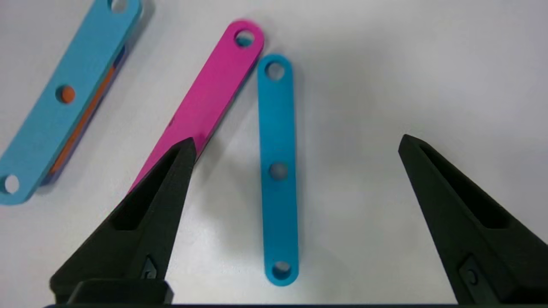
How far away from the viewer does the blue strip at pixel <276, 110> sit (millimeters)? 141 mm or so.
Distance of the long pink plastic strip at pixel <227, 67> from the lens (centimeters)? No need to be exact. That's 14 cm.
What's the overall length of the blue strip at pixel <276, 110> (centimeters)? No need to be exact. around 12 cm
